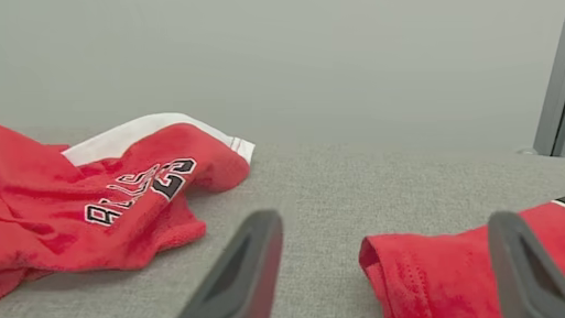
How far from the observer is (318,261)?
0.971 feet

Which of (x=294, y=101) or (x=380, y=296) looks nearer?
(x=380, y=296)

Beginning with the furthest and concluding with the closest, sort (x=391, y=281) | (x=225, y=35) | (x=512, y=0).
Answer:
(x=225, y=35) → (x=512, y=0) → (x=391, y=281)

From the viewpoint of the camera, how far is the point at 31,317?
0.27m

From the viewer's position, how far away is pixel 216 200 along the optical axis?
0.36 m

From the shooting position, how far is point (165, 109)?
0.80m

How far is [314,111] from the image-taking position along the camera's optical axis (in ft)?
2.50

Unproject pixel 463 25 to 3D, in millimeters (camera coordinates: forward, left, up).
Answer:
(669, -228, 172)

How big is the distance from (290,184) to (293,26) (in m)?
0.38

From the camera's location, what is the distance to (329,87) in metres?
0.74

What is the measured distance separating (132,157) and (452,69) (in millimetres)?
465

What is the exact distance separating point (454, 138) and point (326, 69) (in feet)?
0.66

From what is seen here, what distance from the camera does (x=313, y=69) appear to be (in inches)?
28.90

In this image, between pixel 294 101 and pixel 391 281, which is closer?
pixel 391 281

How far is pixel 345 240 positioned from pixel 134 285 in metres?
0.11

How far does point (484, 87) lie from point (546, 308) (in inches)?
26.68

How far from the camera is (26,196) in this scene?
0.34 m

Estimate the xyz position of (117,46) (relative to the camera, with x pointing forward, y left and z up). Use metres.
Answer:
(0.771, 0.210, 0.145)

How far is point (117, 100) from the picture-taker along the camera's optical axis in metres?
0.81

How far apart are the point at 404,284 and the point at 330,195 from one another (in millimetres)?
134

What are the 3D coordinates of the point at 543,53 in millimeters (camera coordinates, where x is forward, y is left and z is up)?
(664, -338, 141)

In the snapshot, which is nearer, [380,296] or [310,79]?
[380,296]

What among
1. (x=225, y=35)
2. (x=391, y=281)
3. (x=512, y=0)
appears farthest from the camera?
(x=225, y=35)
